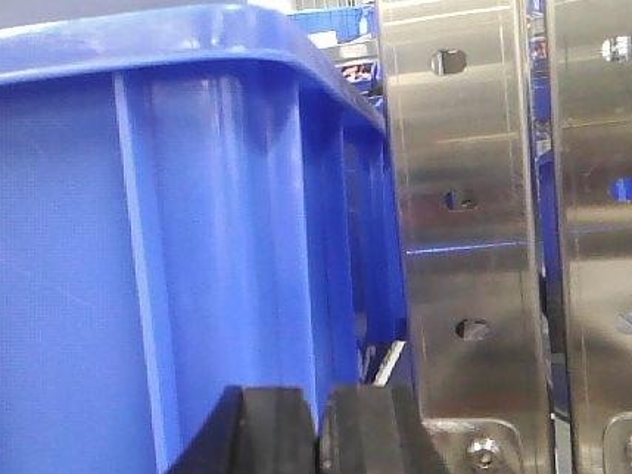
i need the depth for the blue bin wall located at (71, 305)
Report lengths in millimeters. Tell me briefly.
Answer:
It's roughly 205 millimeters from the lens.
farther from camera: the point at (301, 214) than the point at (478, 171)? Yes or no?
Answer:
no
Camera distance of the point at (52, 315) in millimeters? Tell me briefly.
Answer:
About 206 millimeters.
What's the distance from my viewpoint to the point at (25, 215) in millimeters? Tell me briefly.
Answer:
It's about 203 millimeters away.
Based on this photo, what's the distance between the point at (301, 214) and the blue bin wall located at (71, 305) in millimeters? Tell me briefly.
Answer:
Estimated: 70 millimeters.
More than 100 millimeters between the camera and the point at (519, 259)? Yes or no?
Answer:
yes
